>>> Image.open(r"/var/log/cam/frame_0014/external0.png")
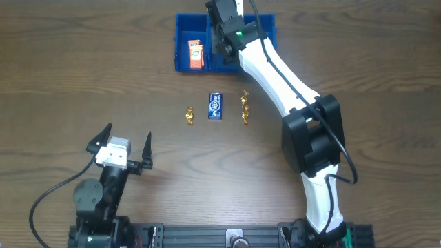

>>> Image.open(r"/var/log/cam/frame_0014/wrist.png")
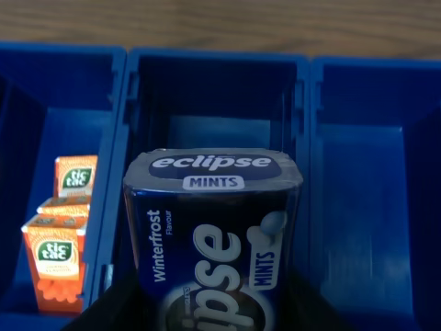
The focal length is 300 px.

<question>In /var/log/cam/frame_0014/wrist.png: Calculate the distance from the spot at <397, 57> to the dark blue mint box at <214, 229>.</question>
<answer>Roughly 26.4 centimeters.</answer>
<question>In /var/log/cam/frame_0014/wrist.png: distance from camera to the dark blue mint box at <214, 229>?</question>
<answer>Roughly 6.3 centimeters.</answer>
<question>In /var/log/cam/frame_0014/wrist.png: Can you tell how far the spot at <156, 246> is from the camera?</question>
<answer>Roughly 6.5 centimeters.</answer>
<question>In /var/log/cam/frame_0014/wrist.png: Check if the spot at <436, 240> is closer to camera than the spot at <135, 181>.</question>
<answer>No.</answer>
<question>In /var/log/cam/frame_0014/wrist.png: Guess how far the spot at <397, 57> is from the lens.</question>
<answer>Roughly 25.3 centimeters.</answer>
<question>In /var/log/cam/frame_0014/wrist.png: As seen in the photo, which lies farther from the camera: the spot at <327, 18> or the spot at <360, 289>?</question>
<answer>The spot at <327, 18>.</answer>
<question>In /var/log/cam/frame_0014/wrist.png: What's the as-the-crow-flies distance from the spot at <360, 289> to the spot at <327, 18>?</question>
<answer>Roughly 22.0 centimeters.</answer>
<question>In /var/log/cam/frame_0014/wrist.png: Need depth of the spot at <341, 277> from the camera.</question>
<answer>Roughly 21.0 centimeters.</answer>
